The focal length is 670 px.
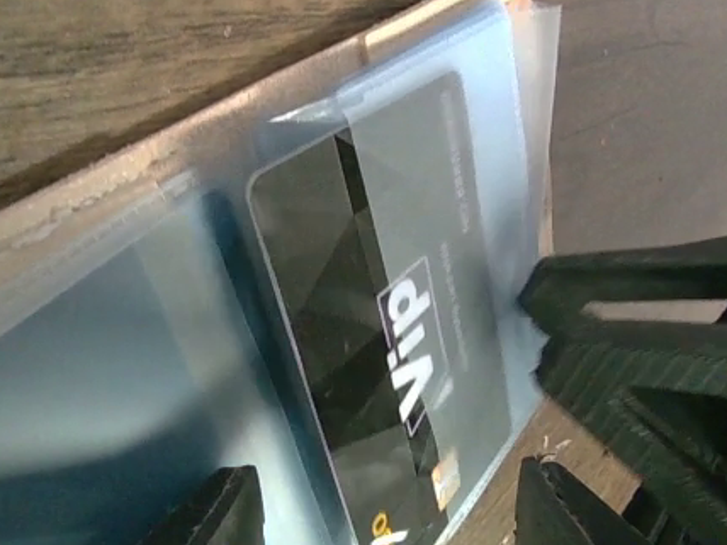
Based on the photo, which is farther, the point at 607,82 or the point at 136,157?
the point at 607,82

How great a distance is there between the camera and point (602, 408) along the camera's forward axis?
0.424 ft

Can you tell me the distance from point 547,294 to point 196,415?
3.29 inches

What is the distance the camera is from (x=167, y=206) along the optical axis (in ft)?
0.29

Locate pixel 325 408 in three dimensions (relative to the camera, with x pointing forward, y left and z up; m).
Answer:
(0.103, 0.006, -0.021)

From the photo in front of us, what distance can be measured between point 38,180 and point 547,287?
10.5 cm

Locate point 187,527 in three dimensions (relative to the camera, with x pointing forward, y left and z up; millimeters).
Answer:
(73, 19, -28)

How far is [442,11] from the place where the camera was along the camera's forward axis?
0.12 metres

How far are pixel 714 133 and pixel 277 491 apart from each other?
0.31m

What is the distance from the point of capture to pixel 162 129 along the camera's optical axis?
0.09 meters

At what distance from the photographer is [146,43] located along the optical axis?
8.5 cm

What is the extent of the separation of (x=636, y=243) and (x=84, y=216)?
0.726ft

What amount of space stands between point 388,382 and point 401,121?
0.145 feet

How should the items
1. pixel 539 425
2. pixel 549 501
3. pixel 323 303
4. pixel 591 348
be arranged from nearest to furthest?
pixel 549 501, pixel 323 303, pixel 591 348, pixel 539 425

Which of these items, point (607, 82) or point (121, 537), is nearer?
point (121, 537)

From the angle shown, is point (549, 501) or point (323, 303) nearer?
point (549, 501)

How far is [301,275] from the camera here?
0.10m

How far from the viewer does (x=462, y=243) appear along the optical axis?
0.13 meters

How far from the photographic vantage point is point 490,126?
5.14 inches

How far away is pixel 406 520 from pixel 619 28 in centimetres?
16.8

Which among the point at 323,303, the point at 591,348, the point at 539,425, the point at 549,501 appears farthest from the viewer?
the point at 539,425

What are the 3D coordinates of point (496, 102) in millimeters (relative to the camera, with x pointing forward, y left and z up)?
(131, -27, 34)

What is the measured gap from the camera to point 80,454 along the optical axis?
84mm
